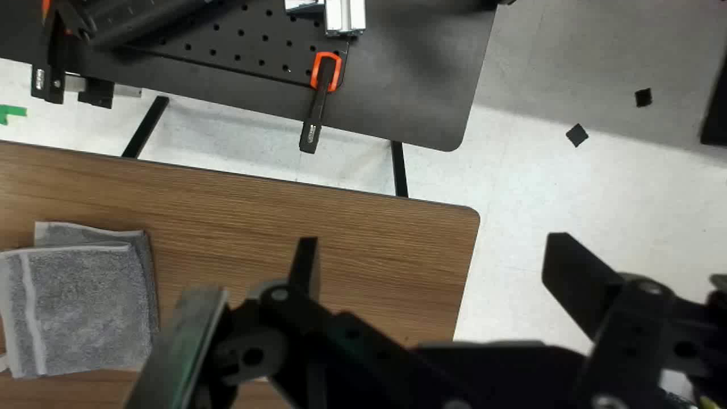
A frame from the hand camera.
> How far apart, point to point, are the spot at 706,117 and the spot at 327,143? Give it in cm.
120 cm.
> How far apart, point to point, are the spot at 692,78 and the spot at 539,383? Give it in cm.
160 cm.
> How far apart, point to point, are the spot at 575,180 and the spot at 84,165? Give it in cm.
130 cm.
